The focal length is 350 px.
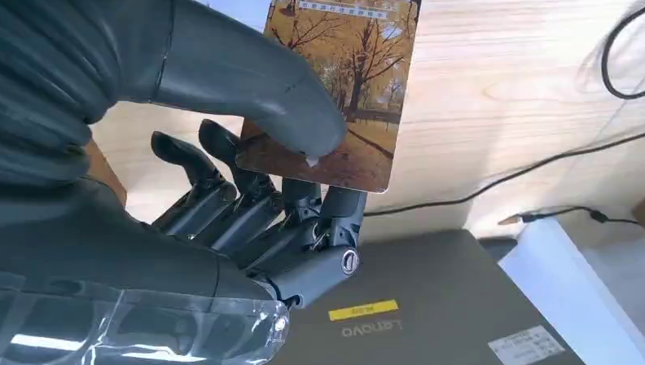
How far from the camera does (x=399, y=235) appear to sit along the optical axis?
1.562 ft

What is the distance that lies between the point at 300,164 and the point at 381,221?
329 mm

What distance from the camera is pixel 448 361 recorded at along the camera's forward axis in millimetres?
322

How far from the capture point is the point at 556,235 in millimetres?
487

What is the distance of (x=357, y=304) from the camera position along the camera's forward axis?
38.3cm

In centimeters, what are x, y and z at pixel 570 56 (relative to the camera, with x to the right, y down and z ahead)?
(21.1, -10.7, 29.1)

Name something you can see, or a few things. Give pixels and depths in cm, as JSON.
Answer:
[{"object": "card", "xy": [344, 92], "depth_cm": 12.5}]

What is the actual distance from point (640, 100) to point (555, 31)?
178mm

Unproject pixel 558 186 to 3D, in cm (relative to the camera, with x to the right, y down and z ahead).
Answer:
(31.9, 0.6, 46.4)

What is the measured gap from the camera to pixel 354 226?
0.136 m

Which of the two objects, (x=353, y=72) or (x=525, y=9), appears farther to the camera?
(x=525, y=9)

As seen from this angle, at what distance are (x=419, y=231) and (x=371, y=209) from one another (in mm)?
101

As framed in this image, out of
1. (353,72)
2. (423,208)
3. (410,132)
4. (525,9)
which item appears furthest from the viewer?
(423,208)

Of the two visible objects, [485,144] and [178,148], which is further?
[485,144]

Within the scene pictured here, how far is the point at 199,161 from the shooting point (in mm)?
164

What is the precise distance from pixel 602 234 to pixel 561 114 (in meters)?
0.411

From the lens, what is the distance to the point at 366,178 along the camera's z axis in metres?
0.127

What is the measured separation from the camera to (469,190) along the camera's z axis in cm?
42.9
